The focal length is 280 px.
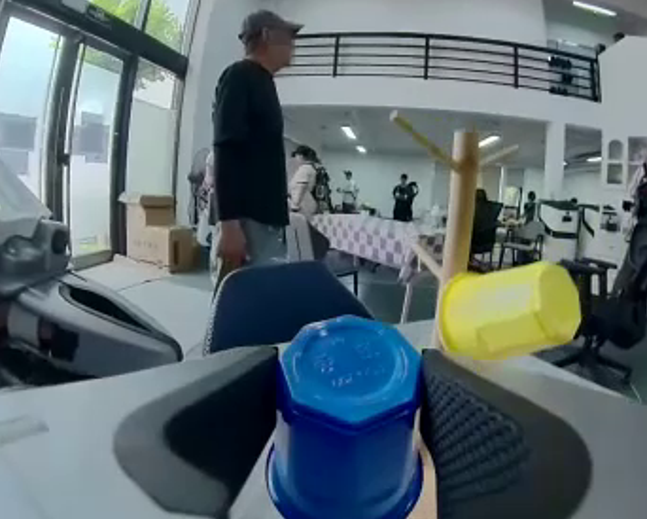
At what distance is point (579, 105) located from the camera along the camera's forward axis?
10.080 ft

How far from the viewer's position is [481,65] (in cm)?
349.6

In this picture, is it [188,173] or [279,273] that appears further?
[188,173]

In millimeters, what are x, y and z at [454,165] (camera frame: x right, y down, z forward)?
(105, -73, 205)

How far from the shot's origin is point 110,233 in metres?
3.055

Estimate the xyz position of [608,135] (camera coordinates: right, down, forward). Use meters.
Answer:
(4.321, -1.726, 2.856)

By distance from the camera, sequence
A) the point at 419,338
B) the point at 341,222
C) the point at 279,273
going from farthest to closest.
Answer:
the point at 341,222 > the point at 279,273 > the point at 419,338

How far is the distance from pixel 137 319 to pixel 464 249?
0.826ft

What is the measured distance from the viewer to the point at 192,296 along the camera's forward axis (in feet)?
8.189

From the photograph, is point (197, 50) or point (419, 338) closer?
point (419, 338)

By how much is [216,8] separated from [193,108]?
1665 mm

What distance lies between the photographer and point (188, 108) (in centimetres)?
357.8

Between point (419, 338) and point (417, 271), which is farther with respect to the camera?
point (417, 271)

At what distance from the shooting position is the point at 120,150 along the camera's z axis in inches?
111.79

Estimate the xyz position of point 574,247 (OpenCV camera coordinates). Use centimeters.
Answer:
(330.6, -4.6, 300.3)

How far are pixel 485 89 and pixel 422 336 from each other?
4532 millimetres

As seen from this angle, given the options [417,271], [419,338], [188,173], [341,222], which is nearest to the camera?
[419,338]

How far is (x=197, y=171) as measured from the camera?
3536mm

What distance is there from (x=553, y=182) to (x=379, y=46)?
3583 mm

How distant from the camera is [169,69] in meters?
3.175

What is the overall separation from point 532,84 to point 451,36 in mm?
1586

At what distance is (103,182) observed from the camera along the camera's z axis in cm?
280.3

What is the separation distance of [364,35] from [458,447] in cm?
523.2
